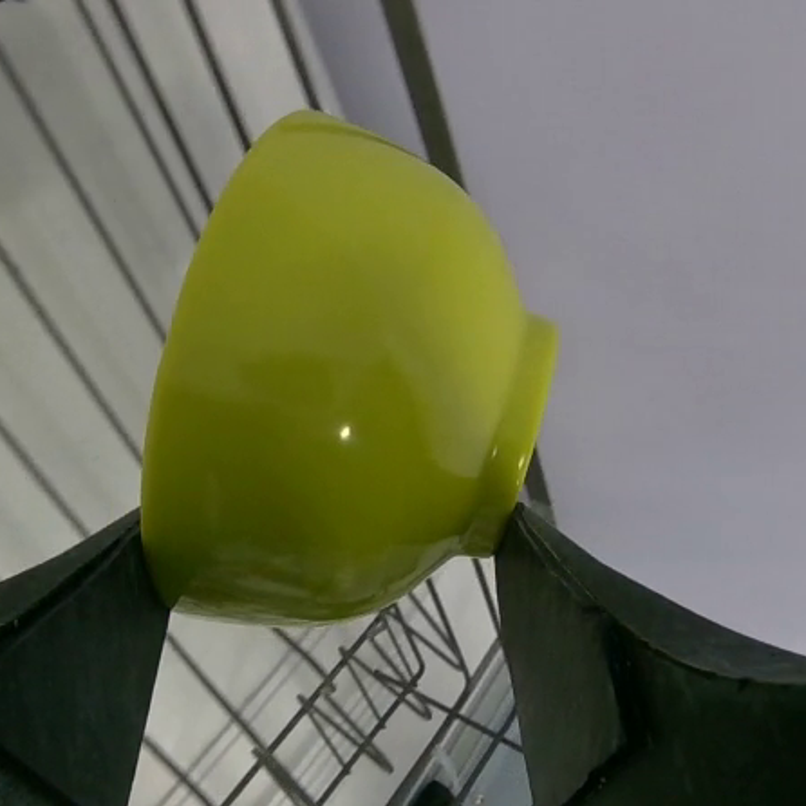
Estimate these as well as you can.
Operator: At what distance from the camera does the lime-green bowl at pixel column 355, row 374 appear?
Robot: 10.9 cm
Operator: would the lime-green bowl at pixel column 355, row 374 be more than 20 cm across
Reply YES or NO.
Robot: NO
